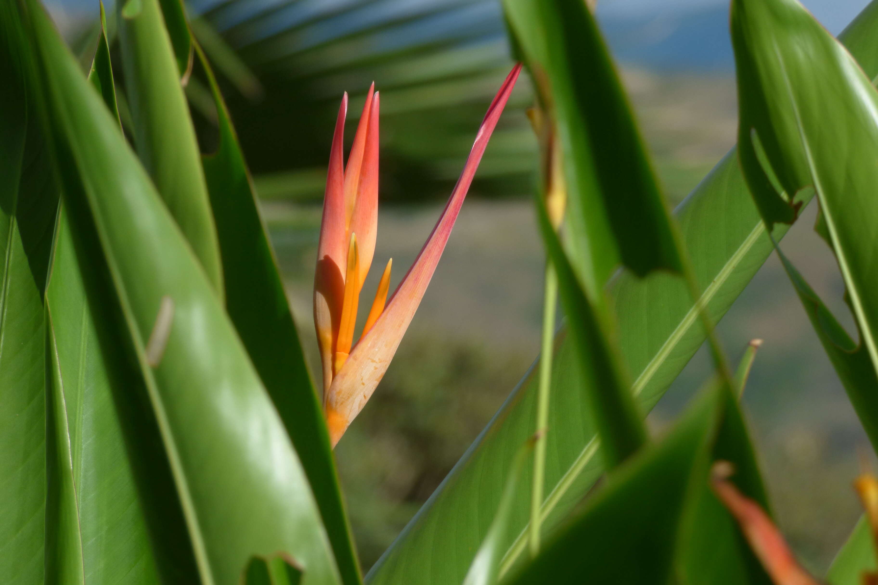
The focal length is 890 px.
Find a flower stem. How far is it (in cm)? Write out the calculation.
Location: (543, 403)
Opposite edges: (533, 555), (549, 260)
Apparent size = sqrt((549 - 533)^2 + (555 - 260)^2) = 295 px
True size: about 9.0 cm
Depth = focal length * true size / apparent size = 890 * 9.0 / 295 = 27.2 cm
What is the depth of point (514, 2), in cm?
25.0
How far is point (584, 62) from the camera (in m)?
0.255
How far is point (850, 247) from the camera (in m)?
0.348
